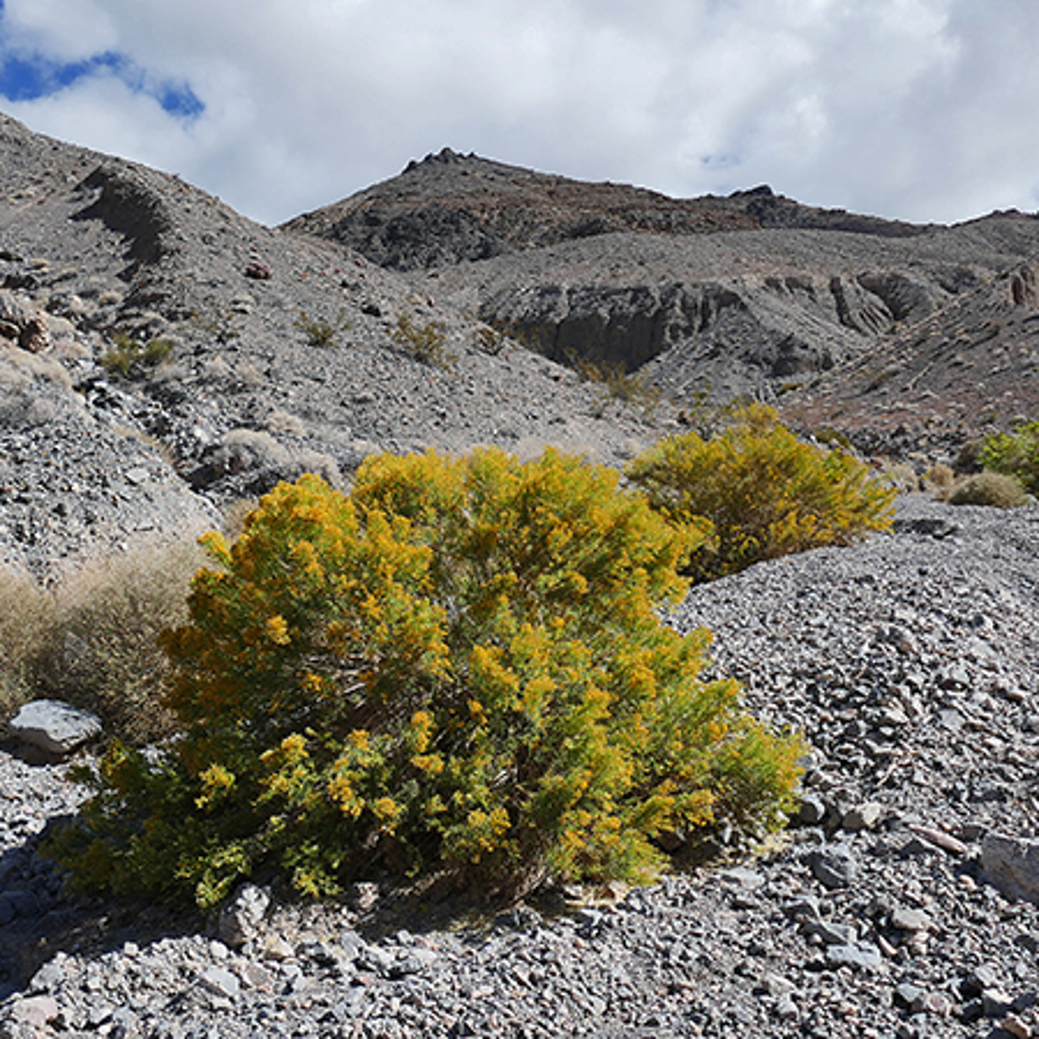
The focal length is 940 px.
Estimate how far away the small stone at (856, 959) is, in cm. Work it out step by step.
Endpoints: (824, 954), (881, 958)
Physical size ~ 16.7 cm
Apparent size = sqrt((881 - 824)**2 + (958 - 954)**2) = 57 px
Distance from the camera = focal length * physical size / apparent size = 940 * 16.7 / 57 = 275.4 cm
